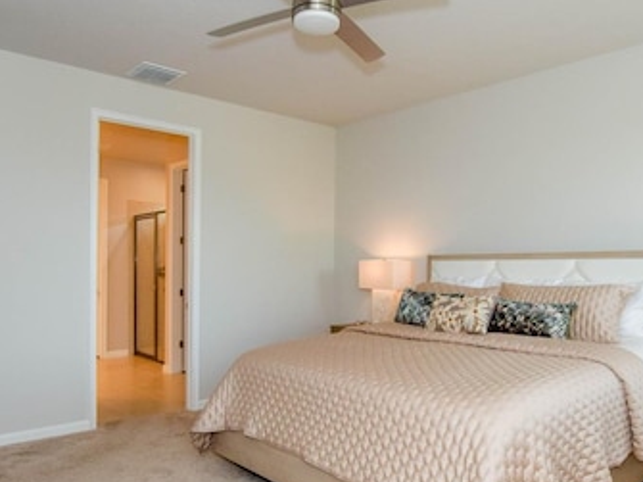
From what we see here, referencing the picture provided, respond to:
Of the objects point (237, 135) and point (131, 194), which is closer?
point (237, 135)

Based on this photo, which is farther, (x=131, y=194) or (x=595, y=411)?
(x=131, y=194)

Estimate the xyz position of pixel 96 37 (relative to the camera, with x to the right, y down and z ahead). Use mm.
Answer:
(-1349, -1222, 3520)

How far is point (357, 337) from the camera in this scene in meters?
3.48

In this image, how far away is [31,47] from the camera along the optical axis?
3722 mm

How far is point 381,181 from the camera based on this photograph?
5133 mm

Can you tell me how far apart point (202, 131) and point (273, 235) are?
110 centimetres

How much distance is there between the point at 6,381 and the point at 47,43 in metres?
2.20

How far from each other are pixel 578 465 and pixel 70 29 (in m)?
3.51

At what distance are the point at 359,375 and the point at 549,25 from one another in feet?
7.47

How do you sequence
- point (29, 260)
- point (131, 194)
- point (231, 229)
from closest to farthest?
point (29, 260), point (231, 229), point (131, 194)

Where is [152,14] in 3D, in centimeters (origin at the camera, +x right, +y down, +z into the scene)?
(-92, -123, 318)

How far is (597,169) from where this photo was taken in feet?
12.0

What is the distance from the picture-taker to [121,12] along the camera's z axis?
3171mm

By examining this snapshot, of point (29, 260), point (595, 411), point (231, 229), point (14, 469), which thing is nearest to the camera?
point (595, 411)

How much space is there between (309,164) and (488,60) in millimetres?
2158

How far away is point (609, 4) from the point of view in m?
2.93

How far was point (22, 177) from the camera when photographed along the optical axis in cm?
386

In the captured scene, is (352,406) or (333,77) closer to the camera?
(352,406)

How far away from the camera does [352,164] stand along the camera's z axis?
5.45 meters

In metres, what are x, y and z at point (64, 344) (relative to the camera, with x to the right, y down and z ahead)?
(-1.81, 0.74, 4.00)

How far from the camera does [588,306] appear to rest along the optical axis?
3114 mm

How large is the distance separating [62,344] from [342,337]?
2.02 metres
